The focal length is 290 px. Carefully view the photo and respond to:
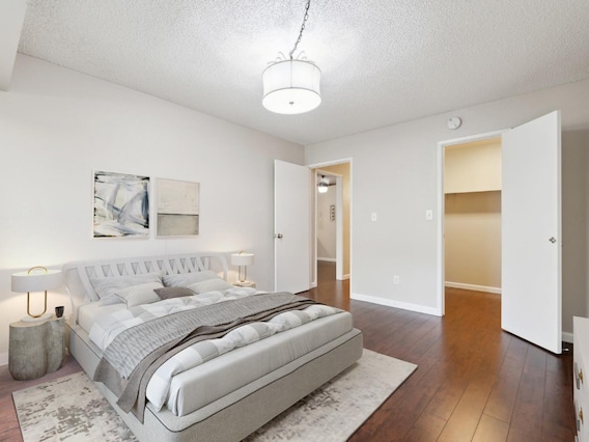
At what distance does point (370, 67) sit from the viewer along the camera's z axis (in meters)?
2.81

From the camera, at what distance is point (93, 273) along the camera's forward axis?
2.92 m

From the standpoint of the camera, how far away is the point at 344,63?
2737 mm

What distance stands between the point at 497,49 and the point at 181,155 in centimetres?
346

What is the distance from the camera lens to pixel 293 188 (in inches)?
202

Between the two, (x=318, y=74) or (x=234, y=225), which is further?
(x=234, y=225)

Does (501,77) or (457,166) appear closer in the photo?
(501,77)

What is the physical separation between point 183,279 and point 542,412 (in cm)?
315

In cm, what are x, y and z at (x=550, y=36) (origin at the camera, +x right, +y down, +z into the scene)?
(204, -147, 235)

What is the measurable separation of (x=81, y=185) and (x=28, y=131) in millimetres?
600

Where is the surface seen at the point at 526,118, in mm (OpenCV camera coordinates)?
(2636, -1162, 3361)

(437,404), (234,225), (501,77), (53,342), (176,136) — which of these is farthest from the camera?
(234,225)

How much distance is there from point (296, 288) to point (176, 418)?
3.80m

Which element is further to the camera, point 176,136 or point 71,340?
point 176,136

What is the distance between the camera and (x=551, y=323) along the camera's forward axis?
282 cm

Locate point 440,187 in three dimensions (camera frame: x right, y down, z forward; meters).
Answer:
(1.95, -0.45, 3.96)

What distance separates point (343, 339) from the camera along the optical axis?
7.79ft

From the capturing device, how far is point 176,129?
3713mm

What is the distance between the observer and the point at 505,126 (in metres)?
3.49

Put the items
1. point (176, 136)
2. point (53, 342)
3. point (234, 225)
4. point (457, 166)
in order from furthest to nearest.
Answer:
point (457, 166) > point (234, 225) > point (176, 136) > point (53, 342)

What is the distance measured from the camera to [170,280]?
3.13 m

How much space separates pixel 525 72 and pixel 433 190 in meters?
1.57

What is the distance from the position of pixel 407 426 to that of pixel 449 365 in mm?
1023
